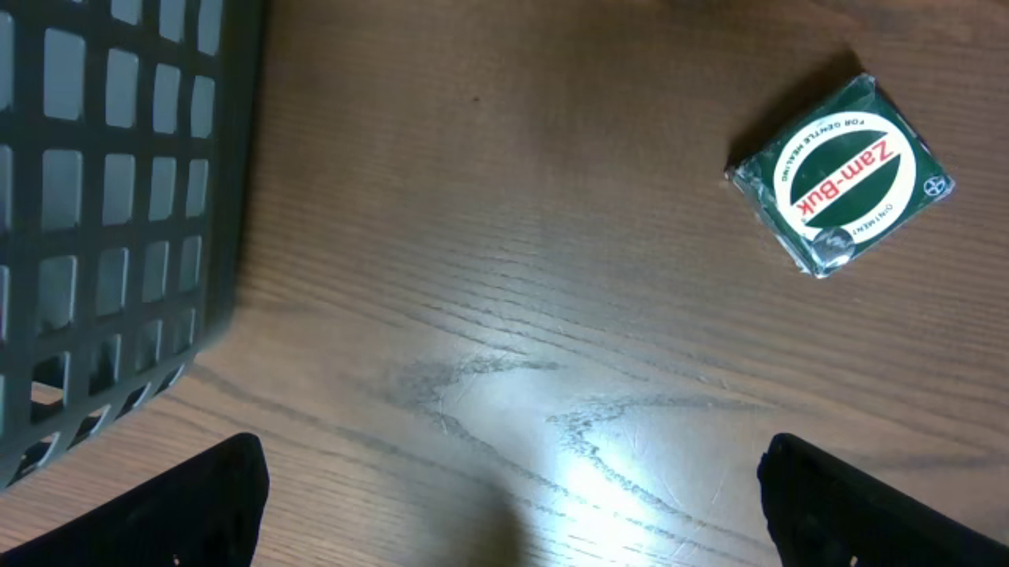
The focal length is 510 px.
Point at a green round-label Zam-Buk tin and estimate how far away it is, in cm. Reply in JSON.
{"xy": [845, 175], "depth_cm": 21.4}
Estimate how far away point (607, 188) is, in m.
0.26
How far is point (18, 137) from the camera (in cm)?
14.7
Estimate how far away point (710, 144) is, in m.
0.24
